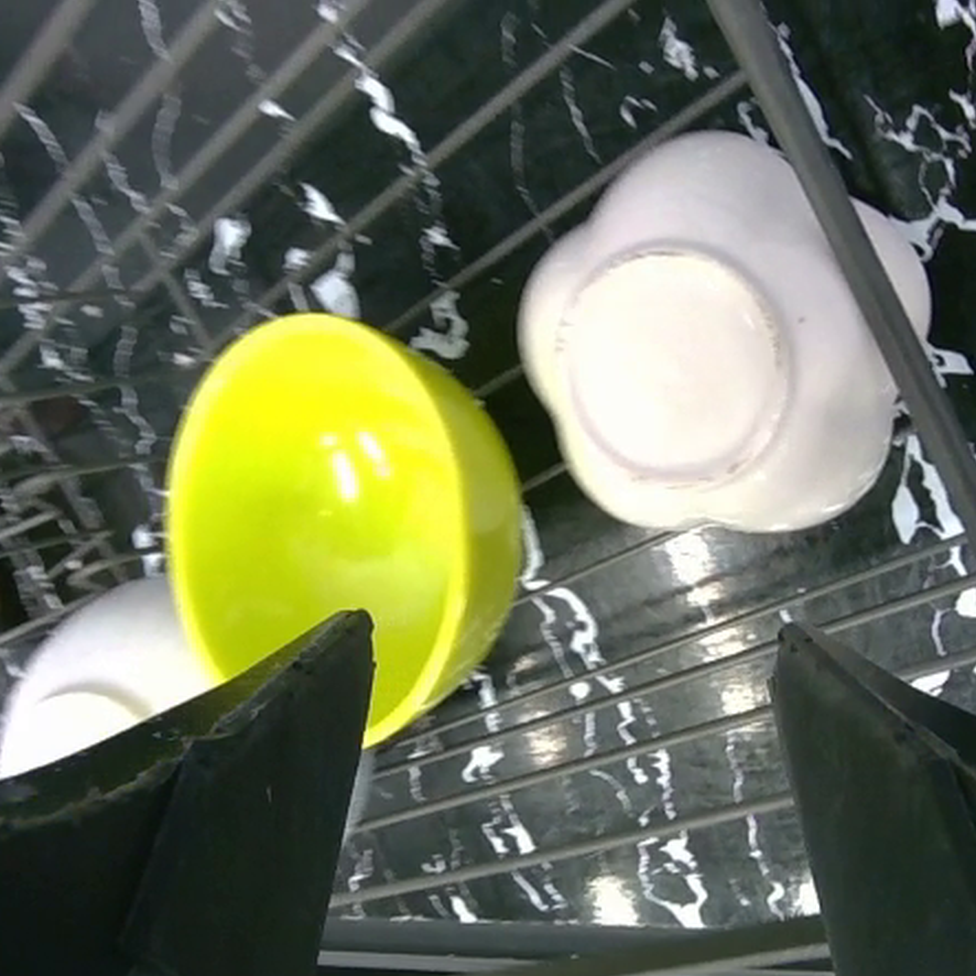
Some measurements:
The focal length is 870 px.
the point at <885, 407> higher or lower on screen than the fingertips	higher
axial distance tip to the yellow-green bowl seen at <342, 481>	94mm
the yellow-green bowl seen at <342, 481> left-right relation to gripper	left
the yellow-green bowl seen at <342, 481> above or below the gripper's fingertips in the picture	above
